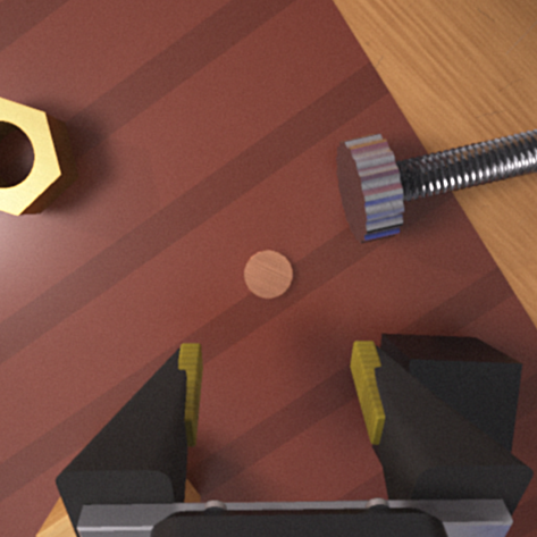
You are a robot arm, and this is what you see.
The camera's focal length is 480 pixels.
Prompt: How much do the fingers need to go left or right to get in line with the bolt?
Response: 5.8 centimeters to the right.

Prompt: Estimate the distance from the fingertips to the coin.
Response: Roughly 5.0 centimeters.

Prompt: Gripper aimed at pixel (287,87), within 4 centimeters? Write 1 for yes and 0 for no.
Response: 0

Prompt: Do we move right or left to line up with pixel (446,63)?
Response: Right.

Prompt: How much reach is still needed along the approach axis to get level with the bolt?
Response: Roughly 4.6 centimeters.

